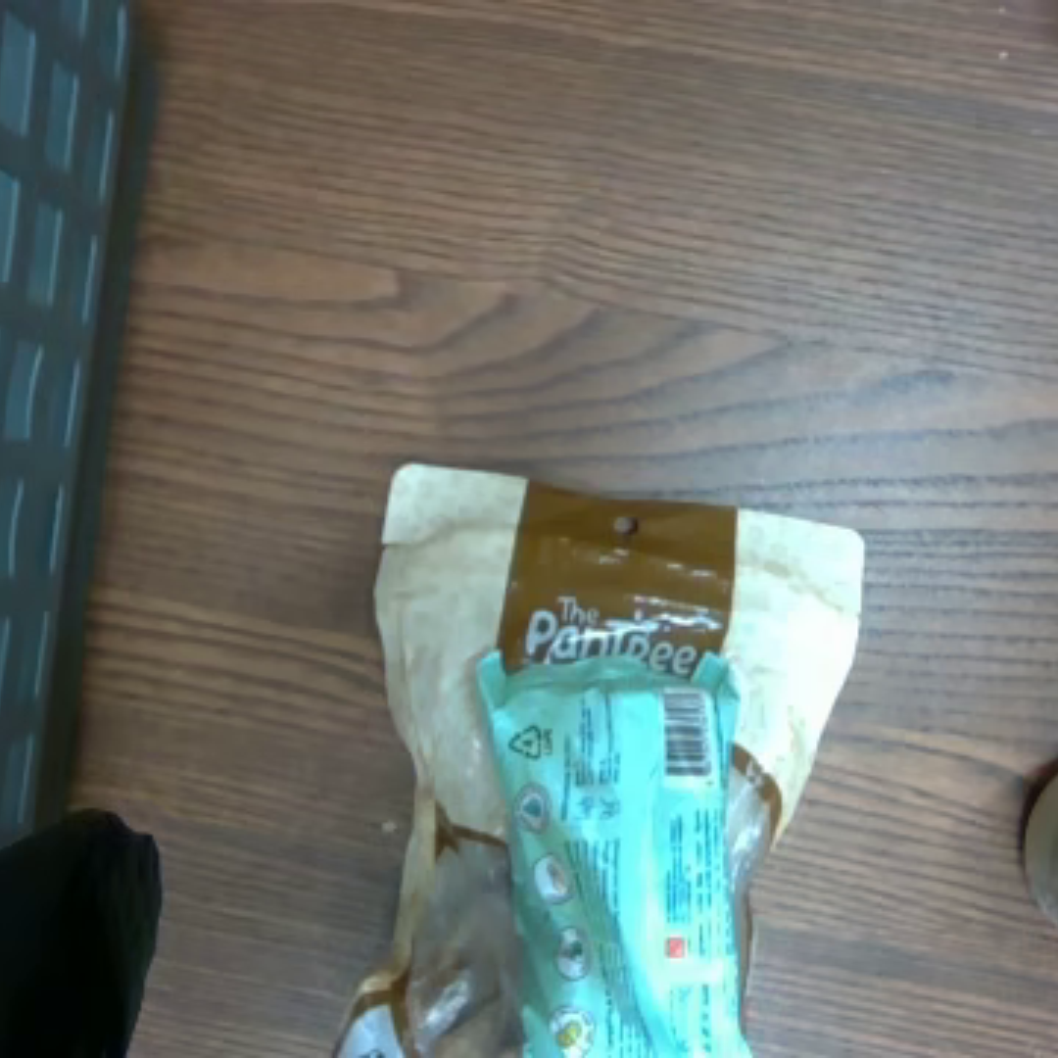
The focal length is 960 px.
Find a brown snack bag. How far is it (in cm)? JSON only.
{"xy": [545, 574], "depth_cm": 29.2}
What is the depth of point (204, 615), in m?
0.317
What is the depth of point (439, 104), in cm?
31.9
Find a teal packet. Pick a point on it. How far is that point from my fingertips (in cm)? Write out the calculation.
Where the fingertips would meet: pixel (593, 869), depth ~ 9.5 cm
Teal packet: pixel (609, 730), depth ~ 26.6 cm
Ahead = object depth - fingertip depth = 26.6 - 9.5 = 17.1 cm
Right of the fingertips ~ 0.3 cm
Down from the fingertips ~ 2.2 cm
Straight-line distance = sqrt(ahead**2 + right**2 + down**2) = sqrt(17.1**2 + 0.3**2 + 2.2**2) = 17.2 cm
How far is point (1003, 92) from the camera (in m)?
0.315
